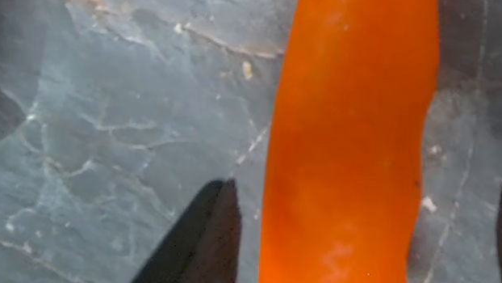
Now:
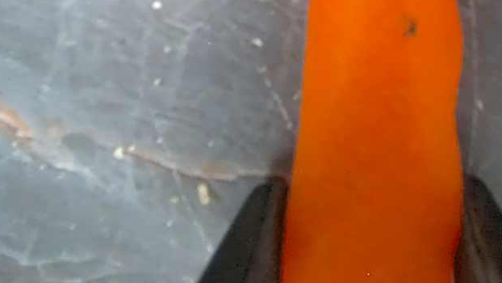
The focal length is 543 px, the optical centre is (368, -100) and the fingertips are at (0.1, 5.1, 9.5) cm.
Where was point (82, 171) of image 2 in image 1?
[148, 44]
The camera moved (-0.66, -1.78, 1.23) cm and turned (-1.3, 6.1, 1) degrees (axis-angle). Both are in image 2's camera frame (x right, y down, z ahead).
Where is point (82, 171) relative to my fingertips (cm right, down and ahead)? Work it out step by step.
Same point in image 1: (148, 44)
Lens distortion: small
Corrected for the turn = (148, 44) rotated by (1.3, -6.1, -1) degrees = (82, 42)
Parallax in y = 42 − 171 = -129 px
Pixels from centre = 42 − (-100) = 142 px
Depth = (focal length × move down − pixels from centre × move ahead) ÷ parallax = (543 × (-1.78) − 142 × 1.23) ÷ (-129) = (-966.54 − 174.66) ÷ (-129) = -1141.2 ÷ (-129) = 8.8 cm
Right of the camera ≈ -4.6 cm
Down from the camera ≈ 4.1 cm
From the fingertips = (right, down, depth) − fingertips = (-4.6, 4.1, 8.8) − (0.1, 5.1, 9.5) = (-4.7, -1.0, -0.7) cm
Between the fingers? maybe
